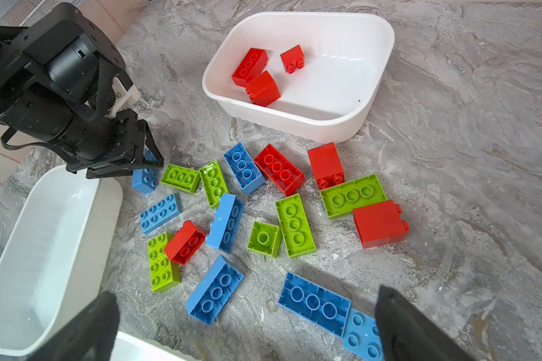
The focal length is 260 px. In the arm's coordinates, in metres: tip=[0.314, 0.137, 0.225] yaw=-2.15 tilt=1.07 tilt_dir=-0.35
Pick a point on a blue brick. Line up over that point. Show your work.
Blue brick: pixel (311, 301)
Going straight down, the gripper lands at: (318, 320)
Offset right in the picture ~ -0.005 m
Offset up in the picture ~ 0.015 m
Picture right, in the arm's axes = (cos(yaw), sin(yaw)) = (cos(-2.15), sin(-2.15)) = (-0.547, -0.837)
Picture up, in the arm's axes = (-sin(yaw), cos(yaw)) = (0.837, -0.547)
Move = offset right * picture right + offset up * picture up = -0.005 * (-0.547, -0.837) + 0.015 * (0.837, -0.547) = (0.015, -0.004) m
New position = tip + move = (0.314, 0.137) + (0.015, -0.004) = (0.329, 0.133) m
Length of the move = sqrt(0.015**2 + (-0.004)**2) = 0.016 m
Already lined up (within 0.02 m)? 0.016 < 0.02, so yes
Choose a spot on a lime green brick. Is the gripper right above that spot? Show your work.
Lime green brick: pixel (163, 270)
Going straight down, the gripper lands at: (318, 320)
Offset right in the picture ~ -0.186 m
Offset up in the picture ~ 0.055 m
Picture right, in the arm's axes = (cos(yaw), sin(yaw)) = (cos(-2.15), sin(-2.15)) = (-0.547, -0.837)
Picture up, in the arm's axes = (-sin(yaw), cos(yaw)) = (0.837, -0.547)
Move = offset right * picture right + offset up * picture up = -0.186 * (-0.547, -0.837) + 0.055 * (0.837, -0.547) = (0.148, 0.126) m
New position = tip + move = (0.314, 0.137) + (0.148, 0.126) = (0.462, 0.263) m
Length of the move = sqrt(0.148**2 + 0.126**2) = 0.194 m
Lined up (within 0.02 m)? 0.194 >= 0.02, so no
